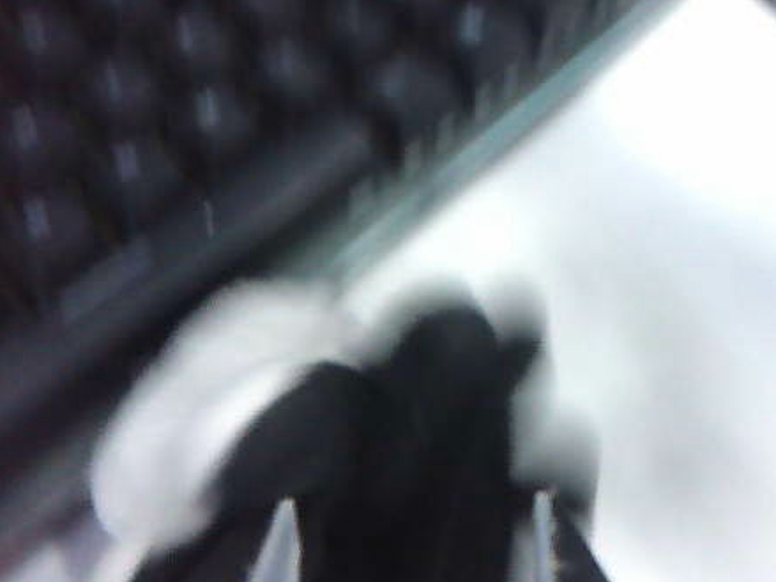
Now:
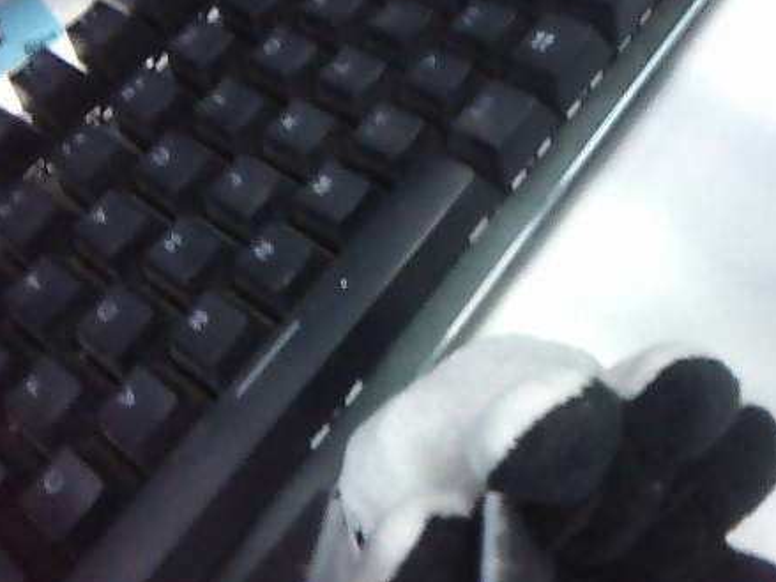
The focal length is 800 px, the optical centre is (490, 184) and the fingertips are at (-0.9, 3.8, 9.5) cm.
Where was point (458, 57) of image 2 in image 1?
[382, 8]
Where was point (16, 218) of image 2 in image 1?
out of view
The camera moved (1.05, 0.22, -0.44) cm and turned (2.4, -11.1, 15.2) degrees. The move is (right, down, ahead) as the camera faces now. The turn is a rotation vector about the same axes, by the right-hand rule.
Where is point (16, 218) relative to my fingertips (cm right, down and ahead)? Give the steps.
In image 1: out of view, so can't triangulate
Depth by eye ≈ 18.1 cm
Right of the camera = (x - centre x) * depth / focal length = (16 - 490) * 18.1 / 800 = -10.7 cm
Down from the camera = (y - centre y) * depth / focal length = (218 - 184) * 18.1 / 800 = 0.8 cm
Offset = (right, down, depth) - fingertips = (-10.7, 0.8, 18.1) - (-0.9, 3.8, 9.5) = (-9.8, -3.0, 8.6) cm
Between the fingers? no
